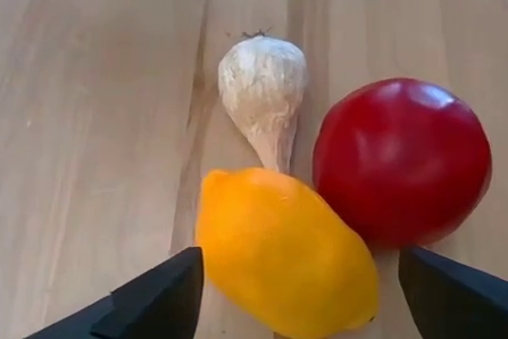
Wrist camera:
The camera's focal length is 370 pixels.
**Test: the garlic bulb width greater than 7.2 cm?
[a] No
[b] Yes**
a

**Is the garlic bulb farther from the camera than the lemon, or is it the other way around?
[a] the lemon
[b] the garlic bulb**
b

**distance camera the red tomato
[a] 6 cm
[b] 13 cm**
b

